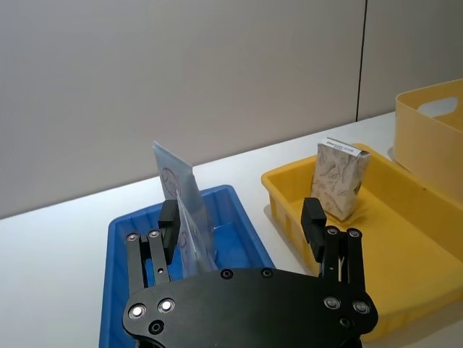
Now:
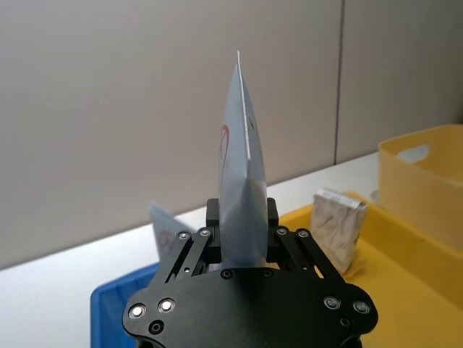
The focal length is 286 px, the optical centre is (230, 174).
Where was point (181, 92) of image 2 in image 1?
[193, 42]
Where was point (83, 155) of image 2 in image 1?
[103, 103]
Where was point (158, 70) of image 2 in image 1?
[170, 19]
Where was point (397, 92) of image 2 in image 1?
[433, 41]
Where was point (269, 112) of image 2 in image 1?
[285, 64]
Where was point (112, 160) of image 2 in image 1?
[130, 109]
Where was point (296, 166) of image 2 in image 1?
[314, 121]
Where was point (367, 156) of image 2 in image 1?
[393, 114]
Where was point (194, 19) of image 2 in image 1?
out of view
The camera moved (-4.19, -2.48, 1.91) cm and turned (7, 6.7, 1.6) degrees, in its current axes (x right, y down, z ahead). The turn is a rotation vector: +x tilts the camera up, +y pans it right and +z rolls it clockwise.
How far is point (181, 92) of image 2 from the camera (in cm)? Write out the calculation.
In image 1: (193, 42)
Lens distortion: small
With the camera's turn undone = (193, 42) rotated by (-7, -6.7, -1.6) degrees = (158, 81)
Disparity in x = 158 - 181 = -23 px
Pixels from centre = 158 - 230 = -72 px
Depth = (focal length * move right - pixels from centre * move ahead) / disparity = (286 * (-4.19) - (-72) * 1.91) / (-23) = (-1198.34 - (-137.52)) / (-23) = -1060.82 / (-23) = 46.1 cm
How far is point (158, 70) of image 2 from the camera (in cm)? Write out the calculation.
In image 1: (170, 19)
Lens distortion: small
With the camera's turn undone = (170, 19) rotated by (-7, -6.7, -1.6) degrees = (135, 60)
Disparity in x = 135 - 158 = -23 px
Pixels from centre = 135 - 230 = -95 px
Depth = (focal length * move right - pixels from centre * move ahead) / disparity = (286 * (-4.19) - (-95) * 1.91) / (-23) = (-1198.34 - (-181.45)) / (-23) = -1016.89 / (-23) = 44.2 cm
